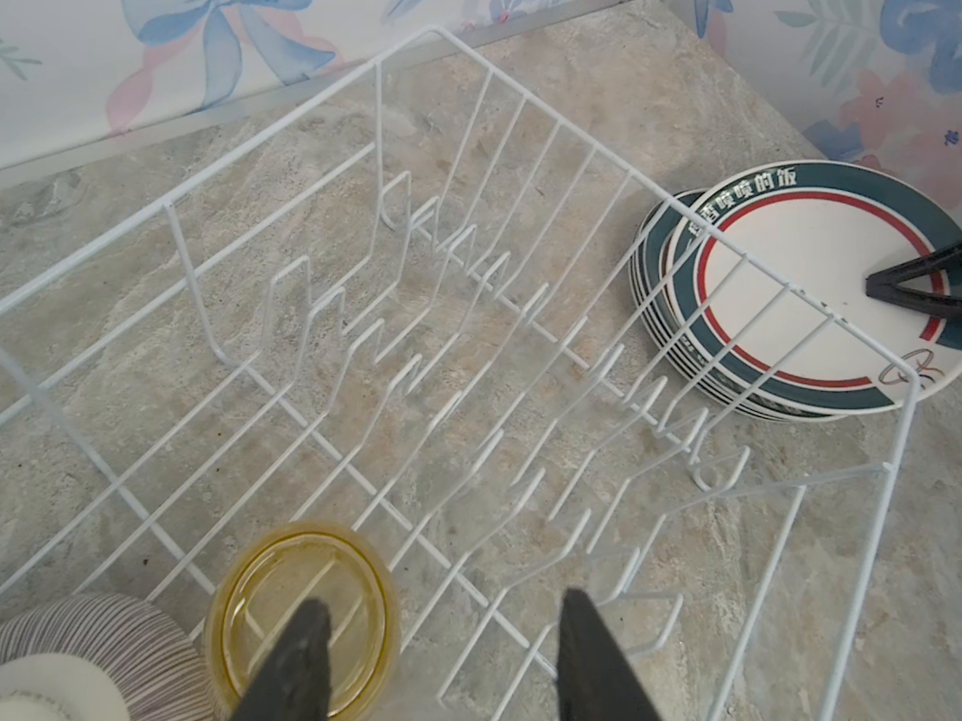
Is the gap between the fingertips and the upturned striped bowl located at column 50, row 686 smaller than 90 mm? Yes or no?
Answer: no
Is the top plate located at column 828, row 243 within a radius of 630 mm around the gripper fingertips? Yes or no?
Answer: yes
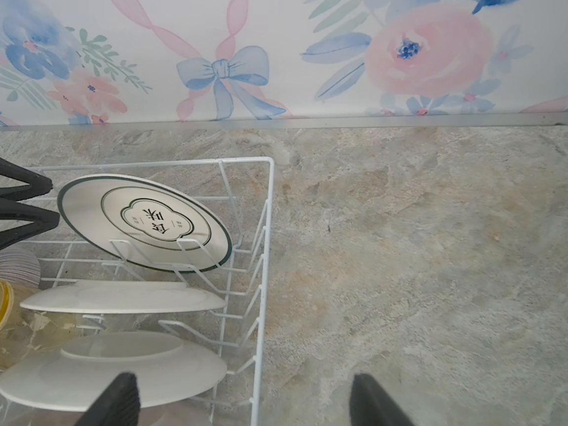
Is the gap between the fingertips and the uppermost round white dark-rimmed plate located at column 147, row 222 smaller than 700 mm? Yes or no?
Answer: yes
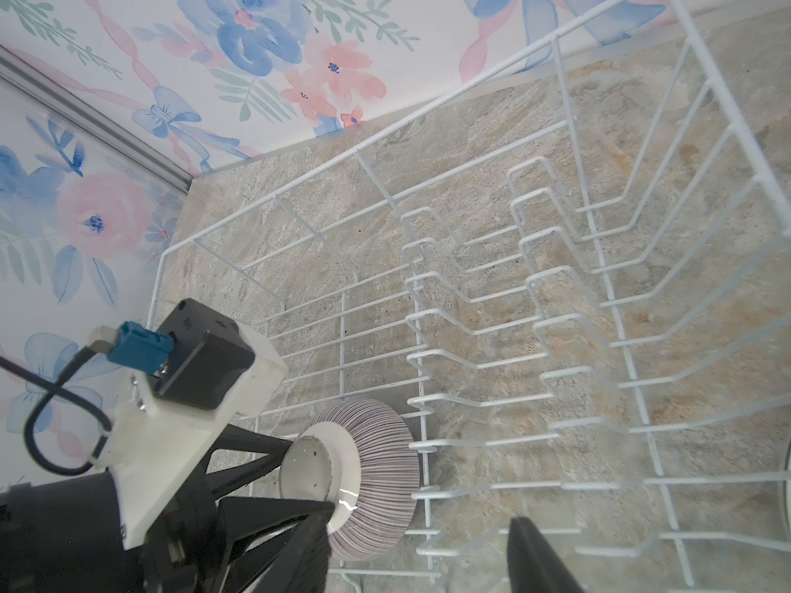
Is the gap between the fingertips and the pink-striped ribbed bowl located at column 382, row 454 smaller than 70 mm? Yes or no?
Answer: no
